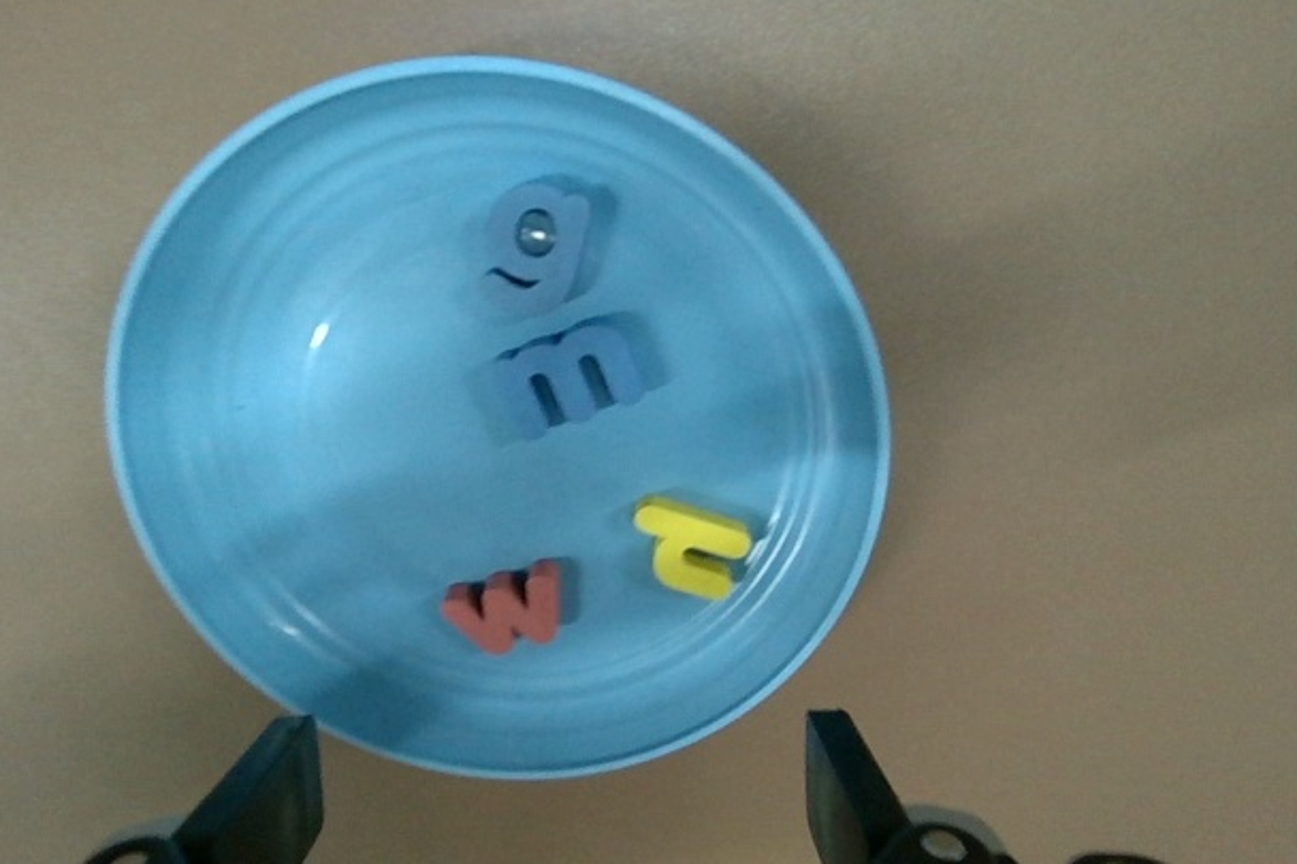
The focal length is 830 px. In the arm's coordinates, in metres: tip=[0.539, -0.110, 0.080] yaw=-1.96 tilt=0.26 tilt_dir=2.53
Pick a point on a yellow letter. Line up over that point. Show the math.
Yellow letter: at (692, 542)
Spot straight below the gripper: (593, 536)
Gap right in the image ≈ 0.028 m
Gap up in the image ≈ 0.002 m
Image right, in the arm's axes = (cos(yaw), sin(yaw)) = (cos(-1.96), sin(-1.96)) = (-0.379, -0.925)
Image up, in the arm's axes = (-sin(yaw), cos(yaw)) = (0.925, -0.379)
Move = gap right × image right + gap up × image up = 0.028 × (-0.379, -0.925) + 0.002 × (0.925, -0.379) = (-0.009, -0.027) m
Target = tip + move = (0.539, -0.110) + (-0.009, -0.027) = (0.530, -0.137) m
Distance to move = √((-0.009)² + (-0.027)²) = 0.028 m
Lined up already (within 0.02 m)? 0.028 ≥ 0.02, so no
